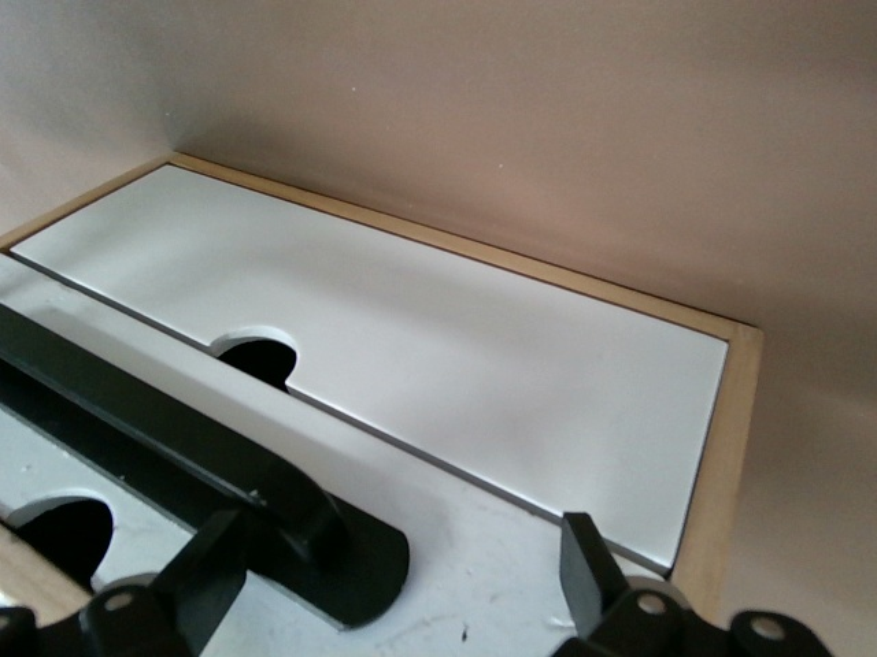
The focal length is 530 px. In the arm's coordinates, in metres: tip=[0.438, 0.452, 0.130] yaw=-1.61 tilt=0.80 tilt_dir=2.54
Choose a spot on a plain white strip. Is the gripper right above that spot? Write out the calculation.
Plain white strip: at (478, 344)
Going straight down, the gripper lands at: (552, 286)
Offset right in the picture ≈ -0.009 m
Offset up in the picture ≈ 0.011 m, after correcting for the viewing angle (in raw pixels, the point is below the landing spot)
Picture right, in the arm's axes = (cos(yaw), sin(yaw)) = (cos(-1.61), sin(-1.61)) = (-0.039, -0.999)
Picture up, in the arm's axes = (-sin(yaw), cos(yaw)) = (0.999, -0.039)
Move = offset right · picture right + offset up · picture up = -0.009 · (-0.039, -0.999) + 0.011 · (0.999, -0.039) = (0.011, 0.009) m
Goal = tip + move = (0.438, 0.452) + (0.011, 0.009) = (0.449, 0.461) m
Distance to move = √(0.011² + 0.009²) = 0.014 m
Lined up (within 0.02 m)? 0.014 < 0.02, so yes
